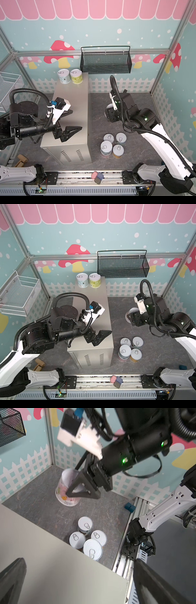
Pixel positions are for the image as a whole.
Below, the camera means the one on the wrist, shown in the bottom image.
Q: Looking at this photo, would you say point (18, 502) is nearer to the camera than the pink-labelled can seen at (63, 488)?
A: no
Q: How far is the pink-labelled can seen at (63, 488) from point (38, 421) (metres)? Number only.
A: 0.681
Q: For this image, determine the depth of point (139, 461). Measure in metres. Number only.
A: 0.210
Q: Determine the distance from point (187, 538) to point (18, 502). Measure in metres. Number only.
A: 0.988
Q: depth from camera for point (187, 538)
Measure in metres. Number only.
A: 0.694
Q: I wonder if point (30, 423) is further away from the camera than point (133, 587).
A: yes
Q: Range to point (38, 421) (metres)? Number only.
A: 0.636
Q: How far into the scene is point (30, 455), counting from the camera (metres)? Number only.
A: 0.680
